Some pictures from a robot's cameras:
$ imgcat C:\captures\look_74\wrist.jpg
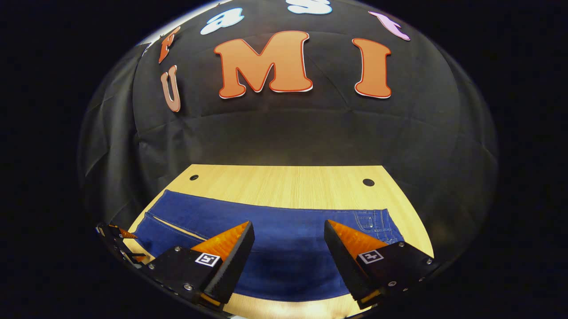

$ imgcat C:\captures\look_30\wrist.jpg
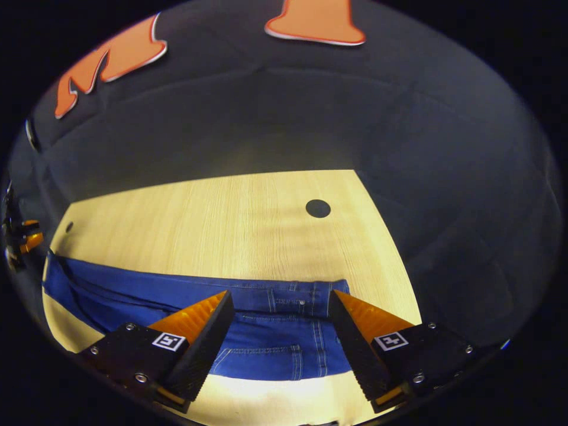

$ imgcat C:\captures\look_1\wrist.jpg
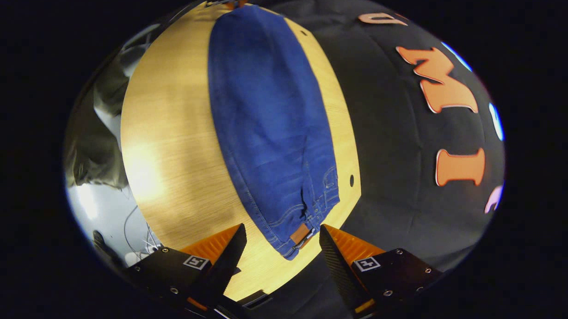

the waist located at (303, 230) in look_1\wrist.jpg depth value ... 26cm
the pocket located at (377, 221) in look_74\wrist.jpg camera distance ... 33cm
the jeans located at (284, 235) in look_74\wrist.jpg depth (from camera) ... 33cm
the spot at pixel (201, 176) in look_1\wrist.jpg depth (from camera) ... 16cm
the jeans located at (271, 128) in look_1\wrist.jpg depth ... 24cm
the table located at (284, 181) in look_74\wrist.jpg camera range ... 56cm
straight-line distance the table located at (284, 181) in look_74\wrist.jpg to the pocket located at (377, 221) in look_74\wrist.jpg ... 38cm
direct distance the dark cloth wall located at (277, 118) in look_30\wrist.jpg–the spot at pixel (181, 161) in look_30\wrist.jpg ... 26cm
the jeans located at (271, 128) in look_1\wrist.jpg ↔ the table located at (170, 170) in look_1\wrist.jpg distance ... 17cm
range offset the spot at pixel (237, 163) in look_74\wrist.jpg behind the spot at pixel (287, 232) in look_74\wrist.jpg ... 33cm
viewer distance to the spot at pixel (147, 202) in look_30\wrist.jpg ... 40cm
